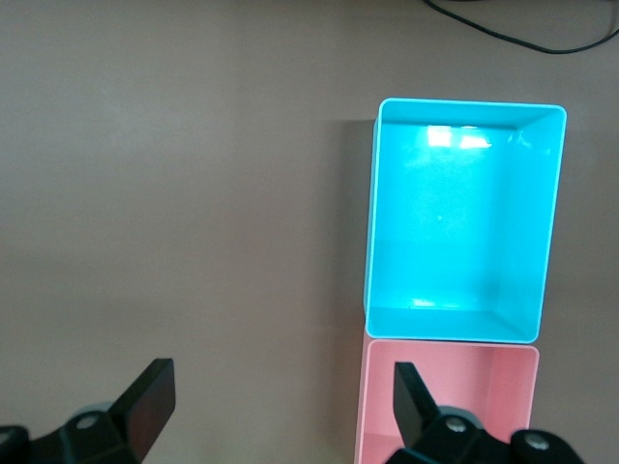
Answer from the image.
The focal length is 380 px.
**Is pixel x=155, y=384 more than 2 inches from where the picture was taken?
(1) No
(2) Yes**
2

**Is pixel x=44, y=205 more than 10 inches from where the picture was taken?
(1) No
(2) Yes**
2

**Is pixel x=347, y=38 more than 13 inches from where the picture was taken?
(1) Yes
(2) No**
1

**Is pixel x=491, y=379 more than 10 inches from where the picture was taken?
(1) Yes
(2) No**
1

